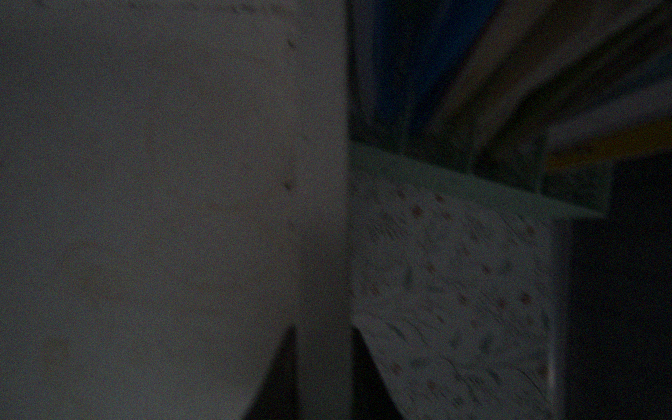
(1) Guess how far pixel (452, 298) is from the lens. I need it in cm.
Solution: Depth: 34.3 centimeters.
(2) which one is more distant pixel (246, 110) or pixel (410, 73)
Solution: Probably pixel (410, 73).
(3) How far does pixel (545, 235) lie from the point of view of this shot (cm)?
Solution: Its depth is about 35.9 centimeters.
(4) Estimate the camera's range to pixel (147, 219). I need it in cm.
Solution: It's 10.4 centimeters away.
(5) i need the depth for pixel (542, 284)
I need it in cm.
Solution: I'd say 35.4 centimeters.
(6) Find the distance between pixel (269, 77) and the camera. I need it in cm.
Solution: Roughly 10.6 centimeters from the viewpoint.
